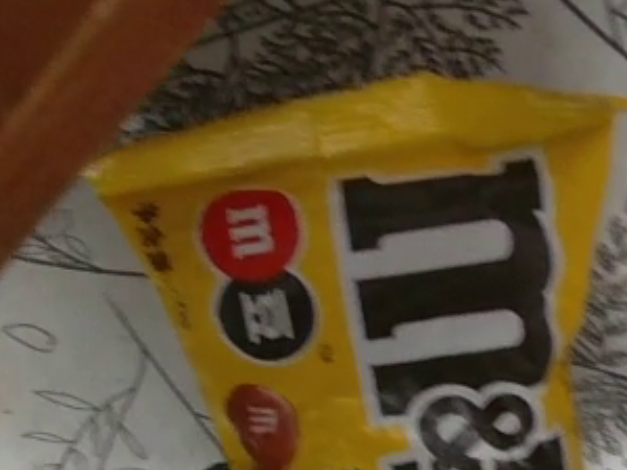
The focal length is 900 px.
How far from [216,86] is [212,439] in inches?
2.26

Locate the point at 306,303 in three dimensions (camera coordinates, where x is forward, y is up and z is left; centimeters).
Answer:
(11.3, -0.9, 0.1)

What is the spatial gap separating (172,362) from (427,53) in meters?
0.06

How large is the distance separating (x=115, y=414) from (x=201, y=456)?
15 millimetres

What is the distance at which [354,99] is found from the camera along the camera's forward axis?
106 millimetres

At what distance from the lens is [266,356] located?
11.6 centimetres

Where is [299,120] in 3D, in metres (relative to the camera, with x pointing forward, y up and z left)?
(0.107, 0.013, 0.001)

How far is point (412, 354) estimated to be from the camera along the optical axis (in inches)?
4.46

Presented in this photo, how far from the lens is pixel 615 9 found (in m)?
0.12

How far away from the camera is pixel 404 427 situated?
117mm

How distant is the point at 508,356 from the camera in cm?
11.2

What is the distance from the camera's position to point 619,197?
0.419ft

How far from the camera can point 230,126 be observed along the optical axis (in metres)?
0.11

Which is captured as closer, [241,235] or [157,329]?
[241,235]

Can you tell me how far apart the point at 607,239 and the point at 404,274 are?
0.04 meters

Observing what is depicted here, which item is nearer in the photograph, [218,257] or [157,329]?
[218,257]

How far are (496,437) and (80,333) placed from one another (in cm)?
6.3

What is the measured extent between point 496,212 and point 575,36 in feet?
0.09

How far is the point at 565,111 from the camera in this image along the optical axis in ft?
0.35

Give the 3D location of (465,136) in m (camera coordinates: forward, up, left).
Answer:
(0.106, 0.011, -0.018)
